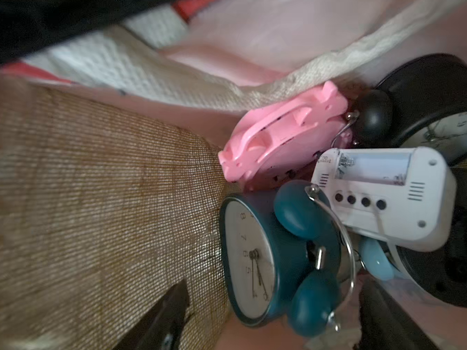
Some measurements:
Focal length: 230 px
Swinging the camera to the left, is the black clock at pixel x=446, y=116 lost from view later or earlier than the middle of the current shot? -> Earlier
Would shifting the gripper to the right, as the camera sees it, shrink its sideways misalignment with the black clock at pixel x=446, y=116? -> Yes
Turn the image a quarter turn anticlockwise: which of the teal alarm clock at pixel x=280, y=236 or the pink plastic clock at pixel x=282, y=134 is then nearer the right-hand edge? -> The teal alarm clock
